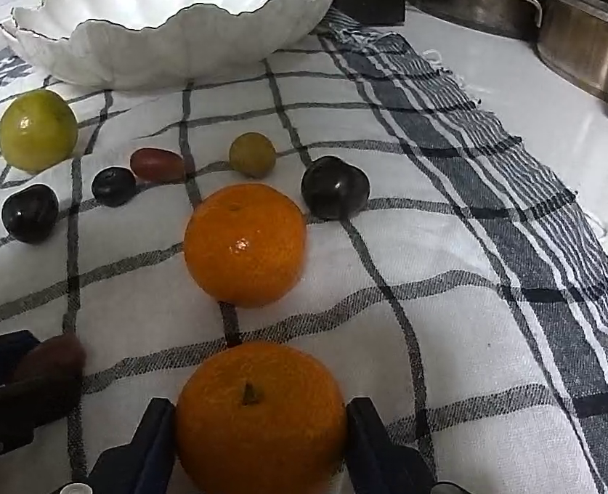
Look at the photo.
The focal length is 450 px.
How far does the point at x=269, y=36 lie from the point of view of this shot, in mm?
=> 275 mm
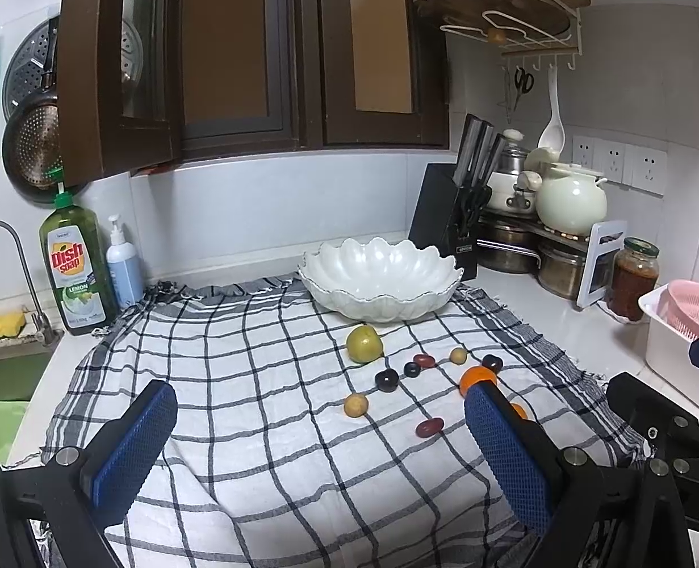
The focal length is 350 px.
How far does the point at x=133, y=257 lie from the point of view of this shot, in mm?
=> 542 mm
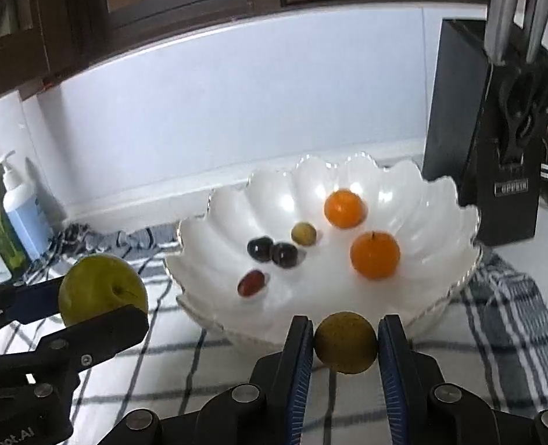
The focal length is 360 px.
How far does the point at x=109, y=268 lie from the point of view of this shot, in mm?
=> 160 mm
